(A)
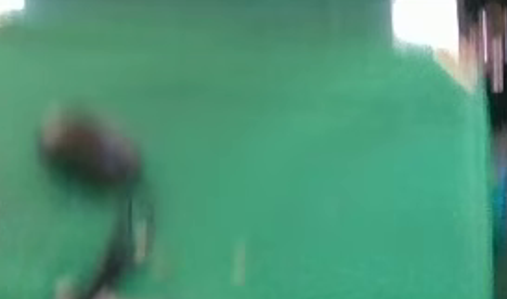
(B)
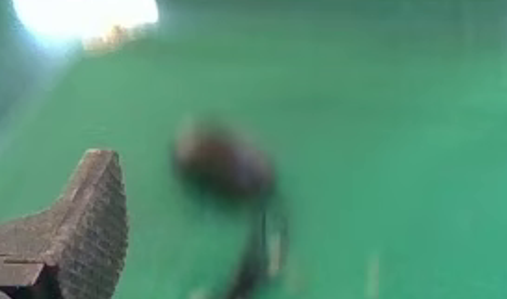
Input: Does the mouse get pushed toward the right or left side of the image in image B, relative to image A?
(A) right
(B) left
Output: A
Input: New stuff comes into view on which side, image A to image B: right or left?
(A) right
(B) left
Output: B
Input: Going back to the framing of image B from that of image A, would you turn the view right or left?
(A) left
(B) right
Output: A
